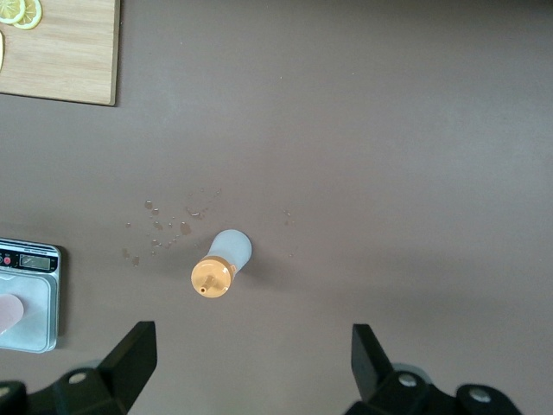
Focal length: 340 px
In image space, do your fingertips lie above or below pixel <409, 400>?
above
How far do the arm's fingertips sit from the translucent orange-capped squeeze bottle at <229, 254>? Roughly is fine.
about 0.33 metres
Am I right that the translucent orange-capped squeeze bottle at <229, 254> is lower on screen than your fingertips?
no
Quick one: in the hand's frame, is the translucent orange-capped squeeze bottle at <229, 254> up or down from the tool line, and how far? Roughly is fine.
down by 0.04 metres
